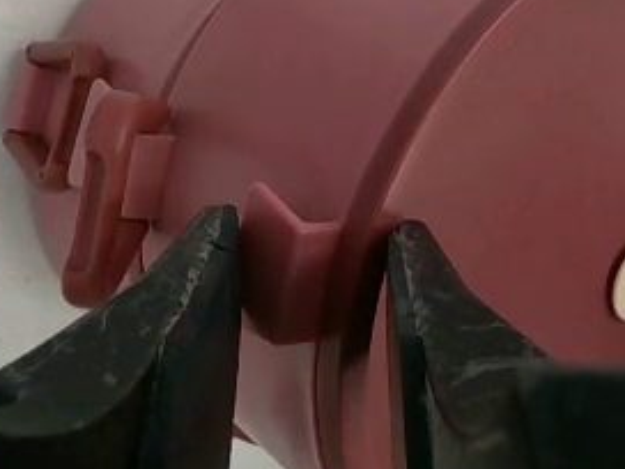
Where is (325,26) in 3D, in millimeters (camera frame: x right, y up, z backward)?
(2, 37, -156)

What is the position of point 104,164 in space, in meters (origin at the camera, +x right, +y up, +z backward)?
(-0.039, 0.013, -0.170)

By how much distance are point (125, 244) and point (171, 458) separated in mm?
87

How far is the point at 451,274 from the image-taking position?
113mm

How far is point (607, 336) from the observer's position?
8.34 inches

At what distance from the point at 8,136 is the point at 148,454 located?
0.165 metres

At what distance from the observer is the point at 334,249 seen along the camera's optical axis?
138 mm

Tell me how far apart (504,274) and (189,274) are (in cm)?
8.4

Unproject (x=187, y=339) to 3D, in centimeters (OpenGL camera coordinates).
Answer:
(-1.4, -1.1, -10.1)

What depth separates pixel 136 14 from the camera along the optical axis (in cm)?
22.0

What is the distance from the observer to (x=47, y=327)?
273mm

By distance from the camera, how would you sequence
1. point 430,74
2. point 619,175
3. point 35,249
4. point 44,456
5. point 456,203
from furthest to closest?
1. point 35,249
2. point 619,175
3. point 456,203
4. point 430,74
5. point 44,456

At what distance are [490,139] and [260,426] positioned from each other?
6.6 centimetres

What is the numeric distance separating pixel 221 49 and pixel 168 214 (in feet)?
0.110

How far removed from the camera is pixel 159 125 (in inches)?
6.99

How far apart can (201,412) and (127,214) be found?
70mm

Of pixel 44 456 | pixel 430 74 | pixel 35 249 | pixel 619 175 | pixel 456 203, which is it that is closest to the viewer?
pixel 44 456

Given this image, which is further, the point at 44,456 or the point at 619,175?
the point at 619,175

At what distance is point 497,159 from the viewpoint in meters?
0.164

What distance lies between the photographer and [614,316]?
0.690 feet

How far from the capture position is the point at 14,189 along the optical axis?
0.253m

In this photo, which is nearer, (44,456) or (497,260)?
(44,456)

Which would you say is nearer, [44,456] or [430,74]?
[44,456]
